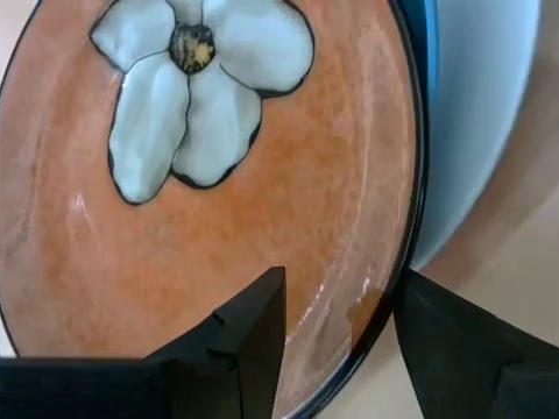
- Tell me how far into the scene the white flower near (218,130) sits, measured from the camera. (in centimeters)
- 13.6 centimeters
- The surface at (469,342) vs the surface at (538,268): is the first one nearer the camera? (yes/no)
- yes
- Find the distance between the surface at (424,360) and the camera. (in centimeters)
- 7.9 centimeters
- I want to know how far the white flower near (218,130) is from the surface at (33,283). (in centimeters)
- 11.0 centimeters
